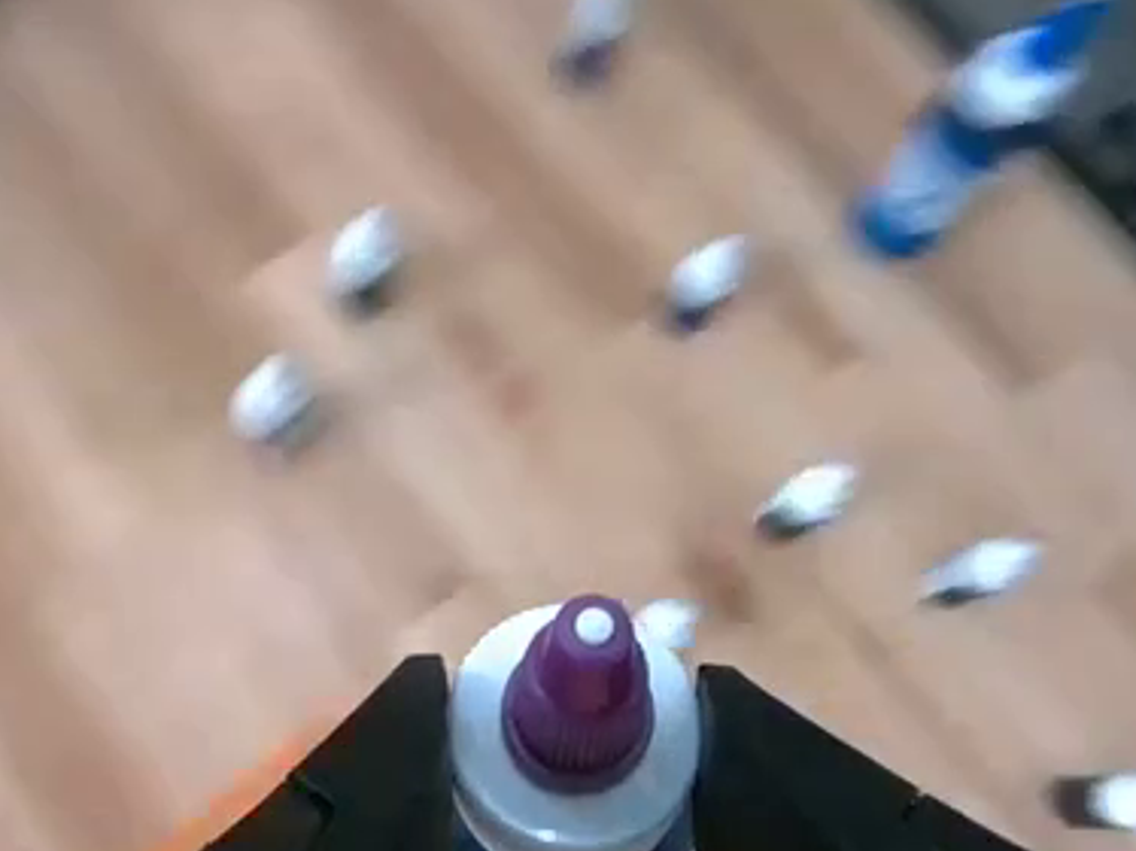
Question: Set the gripper width for the cap @ (578, 709): how wide is it (mm)? Just the number.
Answer: 13

Question: checking depth order, the bottle @ (1019, 77) or the cap @ (578, 709) nearer the camera?
Answer: cap

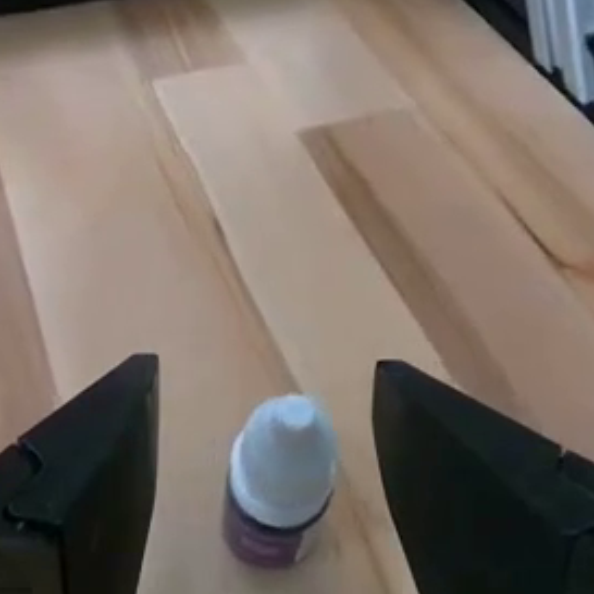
Question: Set the gripper width for the white cap: how wide is it (mm)? Just the number.
Answer: 17

